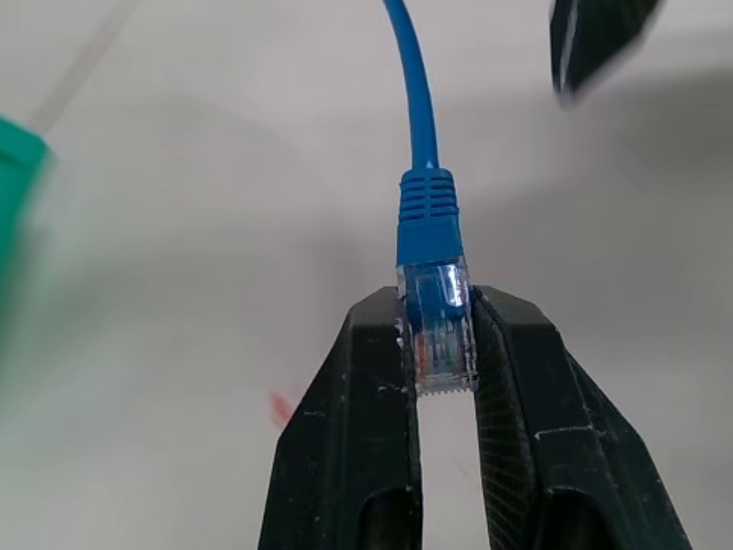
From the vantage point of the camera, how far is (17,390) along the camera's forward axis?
0.168 metres

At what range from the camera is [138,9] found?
1.073 ft

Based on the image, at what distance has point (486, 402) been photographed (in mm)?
82

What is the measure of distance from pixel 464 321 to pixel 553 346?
0.061 feet

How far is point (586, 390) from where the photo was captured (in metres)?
0.070

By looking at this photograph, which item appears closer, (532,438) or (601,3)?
(532,438)

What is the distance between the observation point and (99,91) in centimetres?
28.0

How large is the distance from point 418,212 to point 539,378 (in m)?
0.041

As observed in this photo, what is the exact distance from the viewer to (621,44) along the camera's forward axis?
0.130 m

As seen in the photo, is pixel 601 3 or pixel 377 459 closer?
pixel 377 459

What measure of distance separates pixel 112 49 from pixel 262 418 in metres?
0.239

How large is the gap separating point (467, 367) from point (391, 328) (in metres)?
0.017

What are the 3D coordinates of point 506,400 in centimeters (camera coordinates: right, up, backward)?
(1.6, -1.5, -7.0)

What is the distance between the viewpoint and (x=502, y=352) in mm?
74

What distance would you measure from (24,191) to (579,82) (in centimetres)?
15.7

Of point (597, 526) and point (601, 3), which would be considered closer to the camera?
point (597, 526)

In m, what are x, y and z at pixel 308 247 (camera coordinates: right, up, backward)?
(-0.018, 0.009, -0.192)

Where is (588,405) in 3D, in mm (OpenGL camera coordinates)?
(25, -15, -68)

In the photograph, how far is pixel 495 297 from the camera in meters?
0.090

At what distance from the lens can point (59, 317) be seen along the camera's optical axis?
7.27 inches
